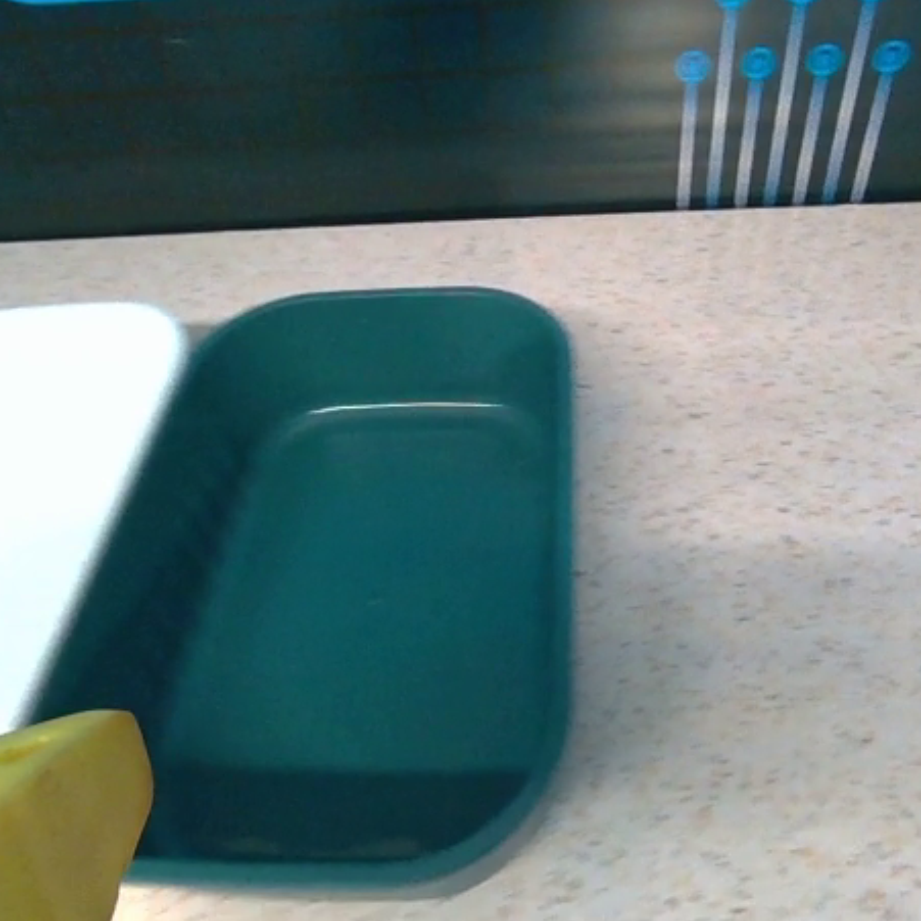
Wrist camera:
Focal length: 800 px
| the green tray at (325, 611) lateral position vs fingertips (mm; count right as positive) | -84 |
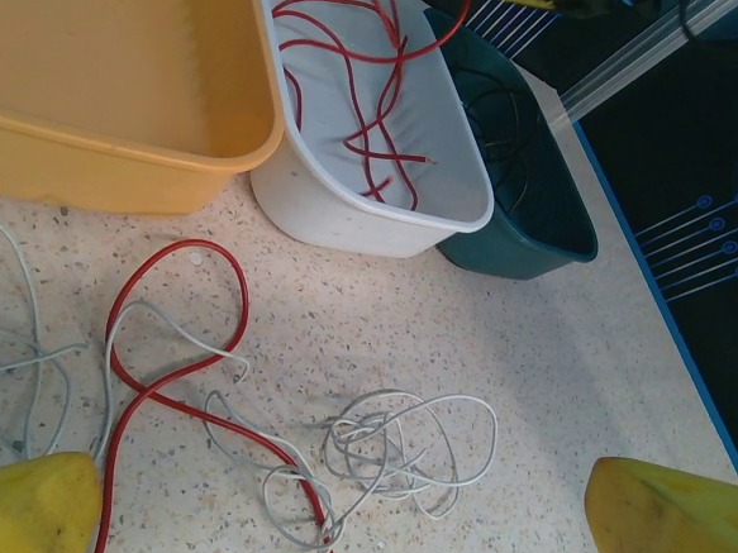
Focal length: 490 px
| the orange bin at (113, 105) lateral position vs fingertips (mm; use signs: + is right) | -123 |
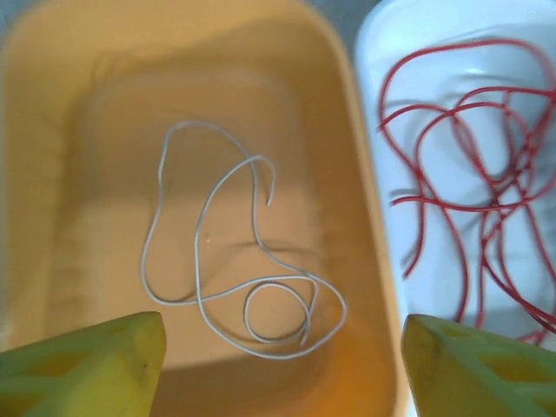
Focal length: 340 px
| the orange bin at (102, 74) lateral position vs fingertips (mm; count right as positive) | -106 |
